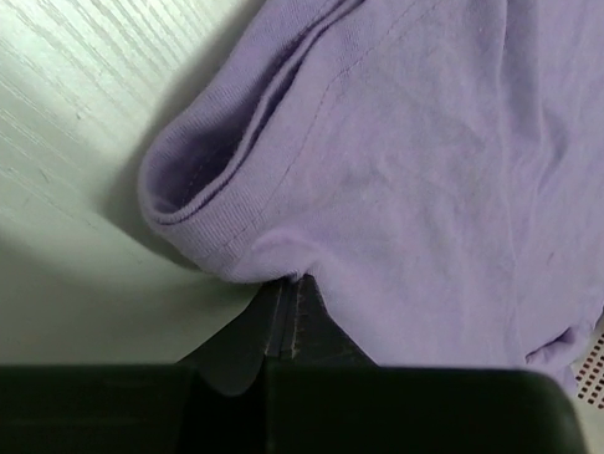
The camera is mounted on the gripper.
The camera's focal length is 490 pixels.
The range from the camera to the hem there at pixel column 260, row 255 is 0.129m.
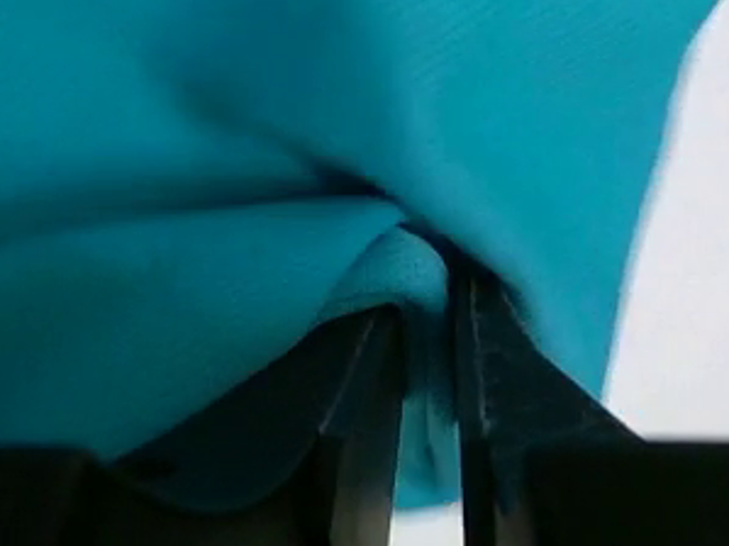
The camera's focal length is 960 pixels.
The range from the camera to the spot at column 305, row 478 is 0.077m.
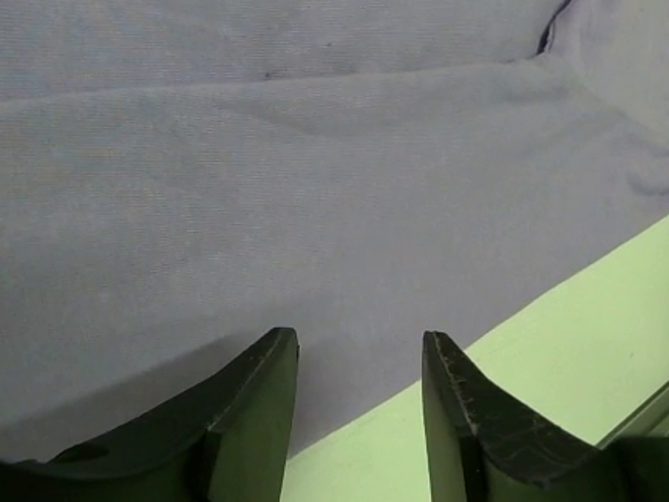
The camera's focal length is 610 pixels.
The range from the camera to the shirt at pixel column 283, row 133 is 0.168m.
